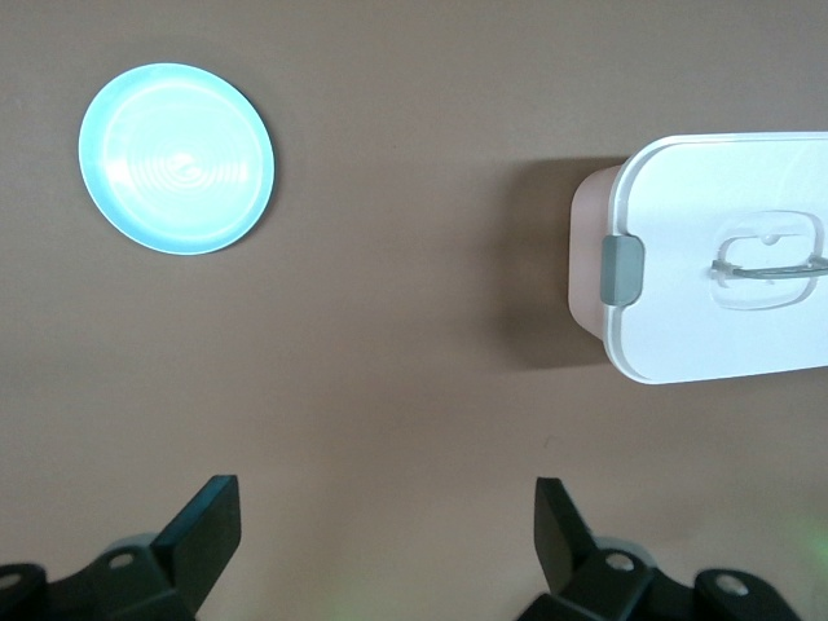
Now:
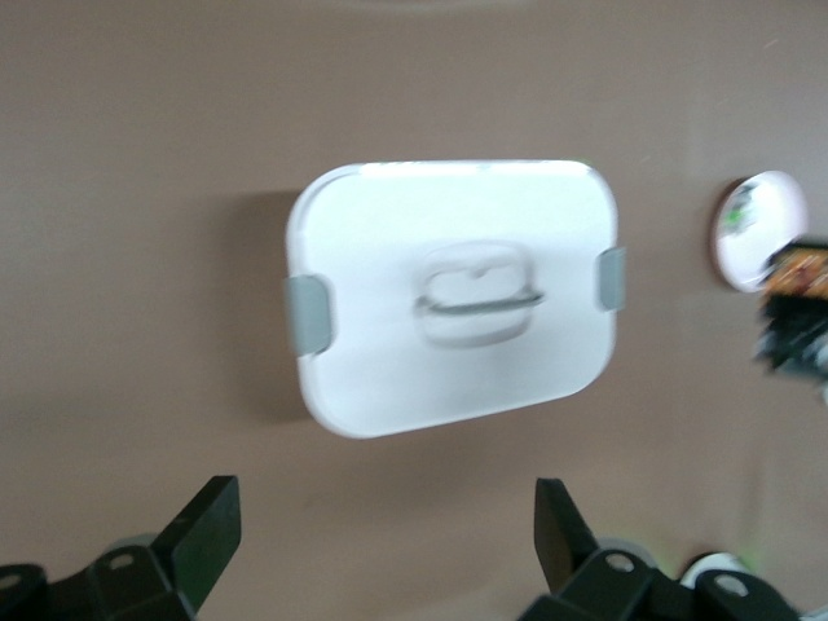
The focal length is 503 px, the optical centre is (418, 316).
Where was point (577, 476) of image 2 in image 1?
[793, 450]
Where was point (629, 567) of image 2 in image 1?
on the gripper
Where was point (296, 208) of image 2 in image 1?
[622, 174]
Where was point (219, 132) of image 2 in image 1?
[513, 104]
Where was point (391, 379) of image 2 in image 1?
[680, 334]
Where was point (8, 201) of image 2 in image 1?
[349, 164]
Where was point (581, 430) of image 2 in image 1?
[803, 404]
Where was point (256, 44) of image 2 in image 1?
[552, 21]
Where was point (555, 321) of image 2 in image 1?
out of view
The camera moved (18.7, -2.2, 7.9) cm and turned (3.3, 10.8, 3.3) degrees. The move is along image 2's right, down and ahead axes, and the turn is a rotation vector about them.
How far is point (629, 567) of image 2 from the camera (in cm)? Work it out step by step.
Match in image 1: it moves with the camera, so can't triangulate
Estimated depth ≈ 10.2 cm
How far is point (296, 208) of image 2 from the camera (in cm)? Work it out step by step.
Match in image 1: (622, 174)
Lens distortion: small
With the camera's turn undone = (622, 174) rotated by (-3.3, -10.8, -3.3) degrees = (509, 203)
Shift in x = 509 − 296 = 213 px
Pixels from centre = 509 − 418 = 91 px
Depth = (focal length × move right − pixels from centre × move ahead) ÷ shift = (503 × 18.7 − 91 × 7.9) ÷ 213 = (9406.1 − 718.9) ÷ 213 = 8687.2 ÷ 213 = 40.8 cm
